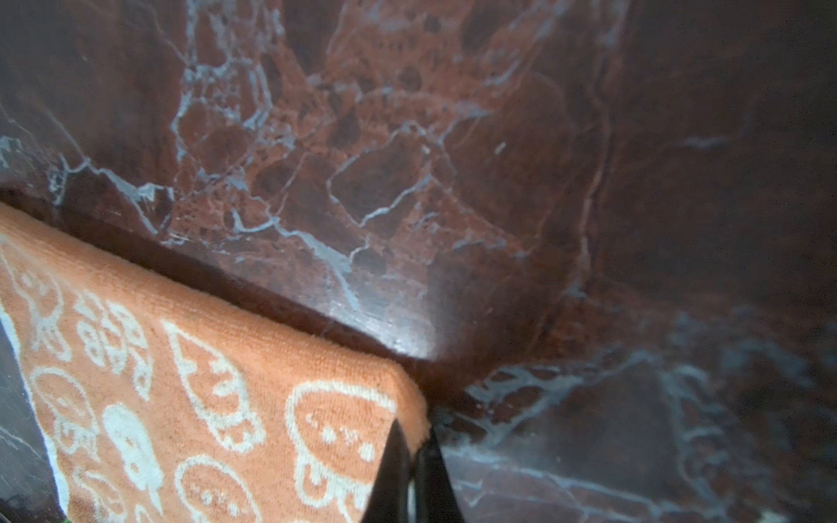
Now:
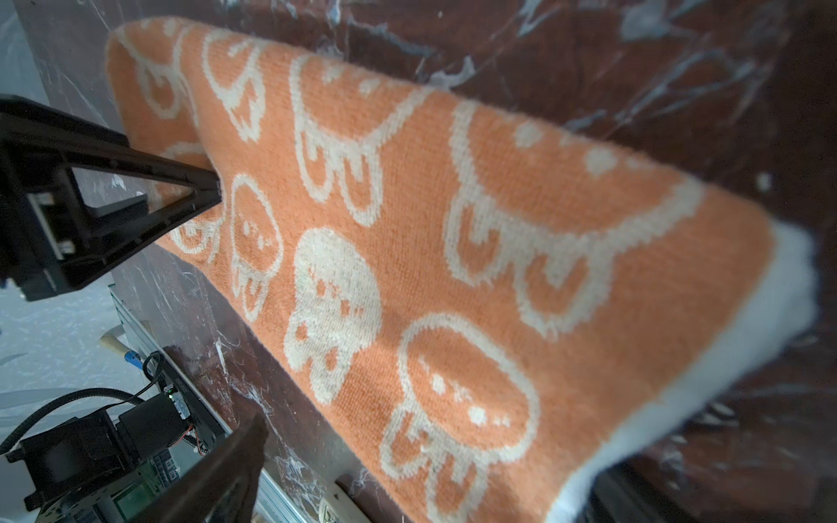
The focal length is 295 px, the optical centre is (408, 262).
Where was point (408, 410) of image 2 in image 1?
out of view
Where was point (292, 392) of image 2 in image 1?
out of view
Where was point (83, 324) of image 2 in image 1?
out of view
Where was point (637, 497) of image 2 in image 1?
on the gripper
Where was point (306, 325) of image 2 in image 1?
out of view
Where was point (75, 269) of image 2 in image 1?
out of view
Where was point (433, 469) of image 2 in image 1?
out of view
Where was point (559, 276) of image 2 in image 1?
out of view
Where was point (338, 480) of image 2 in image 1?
out of view
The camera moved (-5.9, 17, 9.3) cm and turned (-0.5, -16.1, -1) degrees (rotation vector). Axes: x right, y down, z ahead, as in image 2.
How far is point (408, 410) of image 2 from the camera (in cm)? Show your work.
Same point in image 1: out of view, so can't triangulate
Depth: about 11.5 cm
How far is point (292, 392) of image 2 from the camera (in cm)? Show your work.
Same point in image 1: out of view, so can't triangulate
Depth: about 20.8 cm
